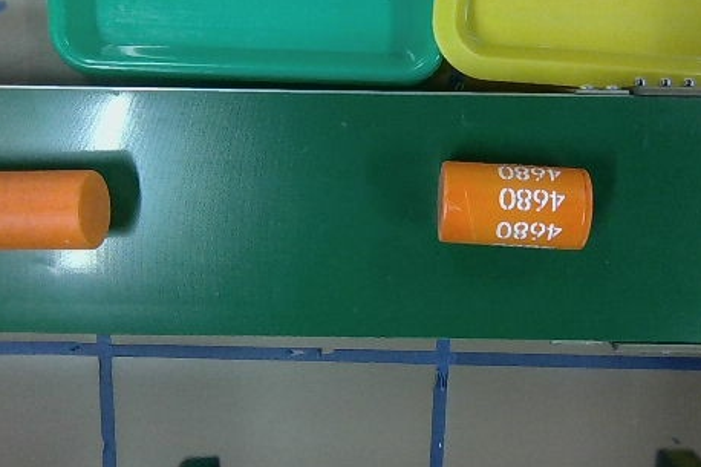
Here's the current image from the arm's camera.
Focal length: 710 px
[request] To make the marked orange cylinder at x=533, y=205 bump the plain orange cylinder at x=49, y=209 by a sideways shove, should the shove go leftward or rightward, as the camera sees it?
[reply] Leftward
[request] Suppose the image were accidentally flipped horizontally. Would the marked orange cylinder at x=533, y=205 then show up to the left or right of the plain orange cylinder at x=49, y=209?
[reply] Left
